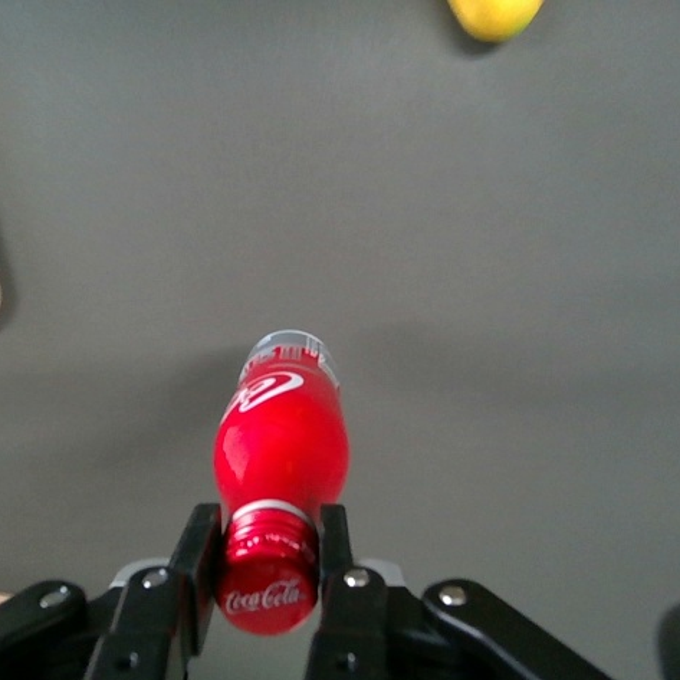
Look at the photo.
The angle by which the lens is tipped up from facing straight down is 16°.
